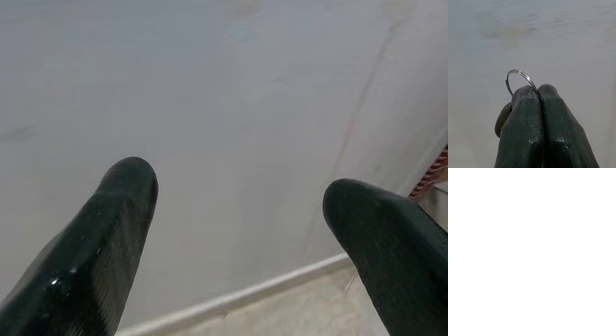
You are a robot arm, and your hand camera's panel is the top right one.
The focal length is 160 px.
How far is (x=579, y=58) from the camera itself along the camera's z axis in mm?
345

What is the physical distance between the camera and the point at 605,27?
1.015ft

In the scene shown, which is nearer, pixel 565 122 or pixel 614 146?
pixel 565 122

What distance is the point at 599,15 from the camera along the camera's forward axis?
30.0cm

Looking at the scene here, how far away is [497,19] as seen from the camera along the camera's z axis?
32.4cm

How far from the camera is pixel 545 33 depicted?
32.7 centimetres

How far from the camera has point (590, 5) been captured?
29.3 centimetres

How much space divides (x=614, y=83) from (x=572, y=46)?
0.427 ft

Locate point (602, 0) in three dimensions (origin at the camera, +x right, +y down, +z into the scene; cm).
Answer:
(12.4, -14.7, 28.8)

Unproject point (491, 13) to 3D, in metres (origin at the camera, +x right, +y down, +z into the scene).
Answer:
(-0.082, -0.143, 0.319)

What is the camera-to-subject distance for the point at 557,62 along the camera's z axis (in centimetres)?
35.5

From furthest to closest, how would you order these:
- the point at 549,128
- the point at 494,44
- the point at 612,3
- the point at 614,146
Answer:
1. the point at 614,146
2. the point at 494,44
3. the point at 612,3
4. the point at 549,128

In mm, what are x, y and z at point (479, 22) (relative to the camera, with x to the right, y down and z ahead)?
(-110, -128, 330)

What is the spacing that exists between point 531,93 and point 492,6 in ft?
0.950

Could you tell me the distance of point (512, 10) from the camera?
1.024ft

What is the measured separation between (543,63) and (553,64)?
0.078ft

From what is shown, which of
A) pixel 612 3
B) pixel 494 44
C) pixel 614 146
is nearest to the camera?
pixel 612 3

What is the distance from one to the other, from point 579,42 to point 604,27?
50mm

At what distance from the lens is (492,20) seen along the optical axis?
1.069 feet

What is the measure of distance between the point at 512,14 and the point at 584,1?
0.448ft

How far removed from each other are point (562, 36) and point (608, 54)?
0.101 m

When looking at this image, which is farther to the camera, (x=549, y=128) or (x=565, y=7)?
(x=565, y=7)
